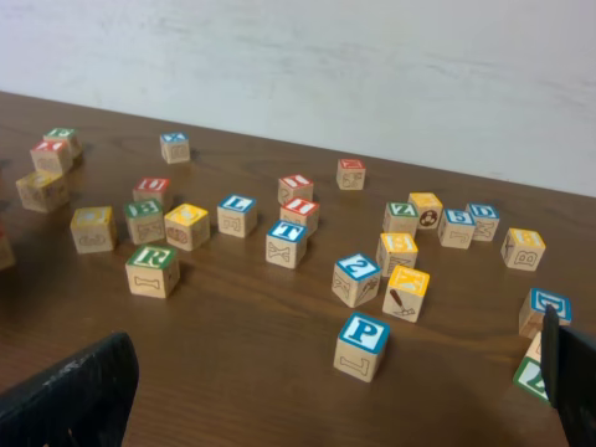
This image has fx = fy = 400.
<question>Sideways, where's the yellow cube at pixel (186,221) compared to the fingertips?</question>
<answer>Something like 14.0 centimeters left.</answer>
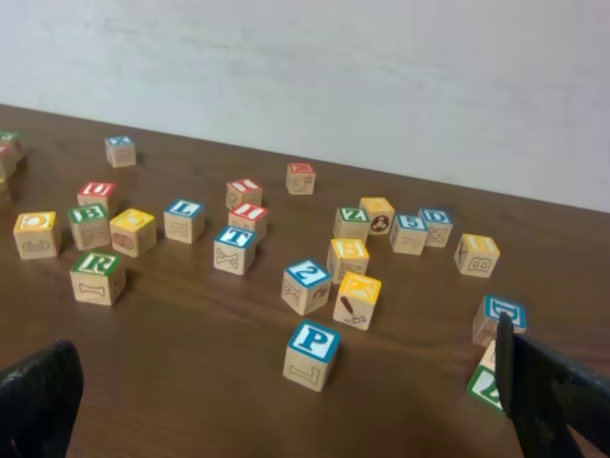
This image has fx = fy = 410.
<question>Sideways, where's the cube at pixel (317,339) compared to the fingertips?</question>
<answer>Something like 2.0 centimeters right.</answer>
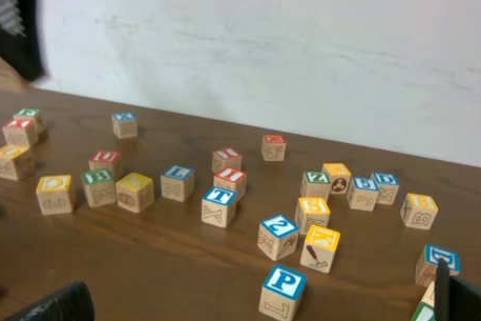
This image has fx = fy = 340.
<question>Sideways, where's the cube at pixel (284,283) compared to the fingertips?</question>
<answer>Something like 1.7 centimeters right.</answer>
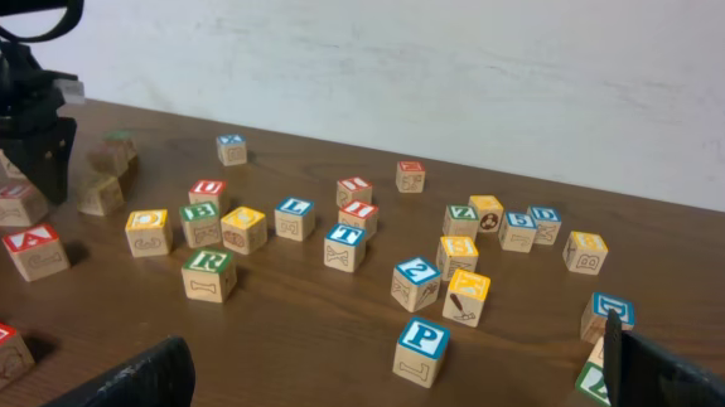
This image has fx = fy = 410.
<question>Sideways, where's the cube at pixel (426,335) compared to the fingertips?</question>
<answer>Something like 2.0 centimeters right.</answer>
